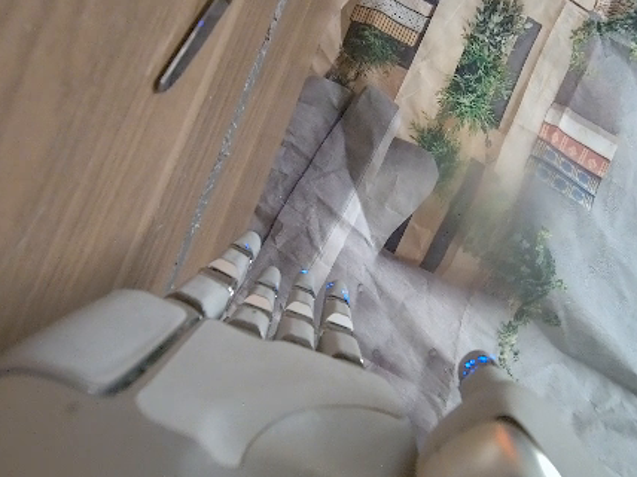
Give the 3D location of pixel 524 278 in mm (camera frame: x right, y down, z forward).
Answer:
(347, 64, 553)

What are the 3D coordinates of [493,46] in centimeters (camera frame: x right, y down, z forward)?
(31.4, -31.6, 61.4)

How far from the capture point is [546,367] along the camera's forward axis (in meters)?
0.58

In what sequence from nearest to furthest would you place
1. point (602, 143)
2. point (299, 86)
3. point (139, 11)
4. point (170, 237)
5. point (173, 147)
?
point (139, 11) → point (173, 147) → point (170, 237) → point (299, 86) → point (602, 143)

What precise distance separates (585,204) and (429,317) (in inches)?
13.34

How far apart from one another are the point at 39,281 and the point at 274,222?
417mm

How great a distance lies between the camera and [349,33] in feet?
1.93

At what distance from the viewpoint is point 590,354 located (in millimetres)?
570

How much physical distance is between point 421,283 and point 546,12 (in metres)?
0.51

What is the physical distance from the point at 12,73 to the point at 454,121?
0.59 metres

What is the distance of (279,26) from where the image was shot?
0.32 m

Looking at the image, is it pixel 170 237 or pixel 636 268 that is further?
pixel 636 268

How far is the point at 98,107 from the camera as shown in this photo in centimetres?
13.0

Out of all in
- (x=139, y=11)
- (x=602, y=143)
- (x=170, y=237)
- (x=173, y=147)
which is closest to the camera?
(x=139, y=11)

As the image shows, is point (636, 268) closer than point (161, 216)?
No

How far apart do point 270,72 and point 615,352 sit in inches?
27.33

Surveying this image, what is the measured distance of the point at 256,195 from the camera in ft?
1.65

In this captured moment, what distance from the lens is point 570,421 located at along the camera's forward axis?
55.9 centimetres

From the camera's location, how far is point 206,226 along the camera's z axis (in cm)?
31.0

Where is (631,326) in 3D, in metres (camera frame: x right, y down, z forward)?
(0.560, 0.146, 0.579)

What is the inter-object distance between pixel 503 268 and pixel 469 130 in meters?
0.23

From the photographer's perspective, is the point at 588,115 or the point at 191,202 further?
the point at 588,115

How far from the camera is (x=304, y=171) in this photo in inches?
22.25
